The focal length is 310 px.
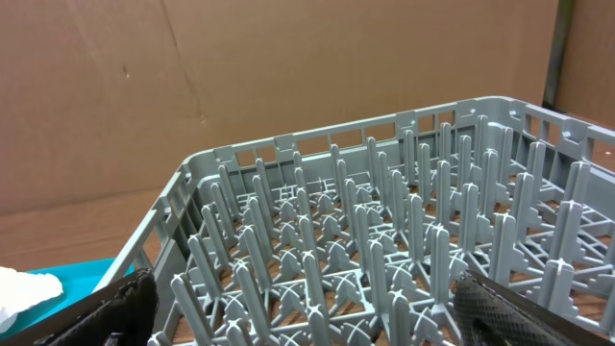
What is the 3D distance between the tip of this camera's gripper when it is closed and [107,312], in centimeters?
5.1

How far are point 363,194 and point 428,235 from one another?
0.442 feet

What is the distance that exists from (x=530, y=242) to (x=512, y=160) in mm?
177

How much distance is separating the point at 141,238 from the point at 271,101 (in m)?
0.354

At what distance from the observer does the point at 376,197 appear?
45.8 cm

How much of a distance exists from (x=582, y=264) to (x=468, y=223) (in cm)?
10.6

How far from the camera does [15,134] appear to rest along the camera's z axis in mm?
585

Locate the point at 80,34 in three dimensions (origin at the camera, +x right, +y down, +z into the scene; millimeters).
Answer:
(-370, -227, 509)

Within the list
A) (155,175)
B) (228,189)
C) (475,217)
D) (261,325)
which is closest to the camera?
(261,325)

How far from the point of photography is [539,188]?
381 mm

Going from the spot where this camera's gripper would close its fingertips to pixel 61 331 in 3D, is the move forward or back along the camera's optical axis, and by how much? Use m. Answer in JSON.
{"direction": "back", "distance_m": 0.035}

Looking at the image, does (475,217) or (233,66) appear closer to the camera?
(475,217)

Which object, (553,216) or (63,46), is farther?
(63,46)

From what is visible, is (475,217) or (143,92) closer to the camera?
(475,217)

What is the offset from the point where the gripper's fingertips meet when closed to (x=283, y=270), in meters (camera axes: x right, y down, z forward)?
(-0.022, 0.072, 0.241)

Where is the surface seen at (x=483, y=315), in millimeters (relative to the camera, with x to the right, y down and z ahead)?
(46, 37, 80)

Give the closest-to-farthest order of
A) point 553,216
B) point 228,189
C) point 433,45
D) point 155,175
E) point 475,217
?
point 475,217
point 553,216
point 228,189
point 433,45
point 155,175

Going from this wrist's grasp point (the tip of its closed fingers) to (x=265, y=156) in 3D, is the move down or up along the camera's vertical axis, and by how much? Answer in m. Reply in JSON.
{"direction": "up", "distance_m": 0.059}

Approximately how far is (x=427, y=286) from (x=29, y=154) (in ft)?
2.429

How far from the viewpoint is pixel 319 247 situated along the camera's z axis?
0.377 metres

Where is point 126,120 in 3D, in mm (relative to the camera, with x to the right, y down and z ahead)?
(-333, -96, 579)

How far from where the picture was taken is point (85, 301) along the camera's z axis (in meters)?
0.071

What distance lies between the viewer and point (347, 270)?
0.340m

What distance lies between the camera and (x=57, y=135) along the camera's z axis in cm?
58.9

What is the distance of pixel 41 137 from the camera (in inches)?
23.23

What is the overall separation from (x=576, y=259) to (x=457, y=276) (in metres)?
0.113

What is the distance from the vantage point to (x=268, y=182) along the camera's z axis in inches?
19.05
